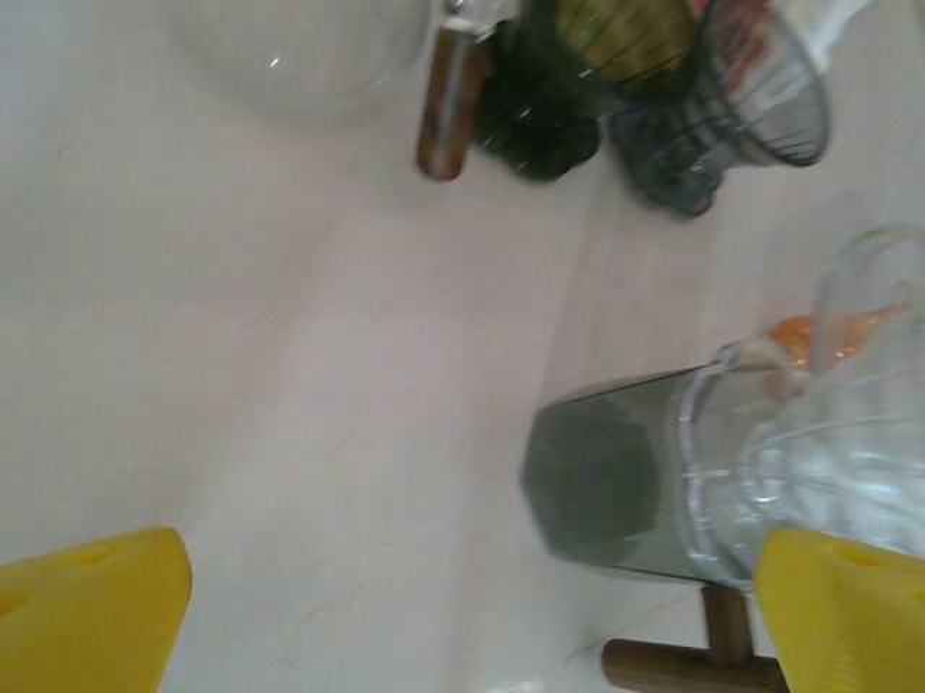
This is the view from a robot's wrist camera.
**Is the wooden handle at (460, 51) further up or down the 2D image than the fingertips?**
up

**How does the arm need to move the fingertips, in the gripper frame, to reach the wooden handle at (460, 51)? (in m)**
left by 0.004, up by 0.080 and forward by 0.161

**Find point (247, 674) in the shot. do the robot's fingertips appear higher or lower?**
higher

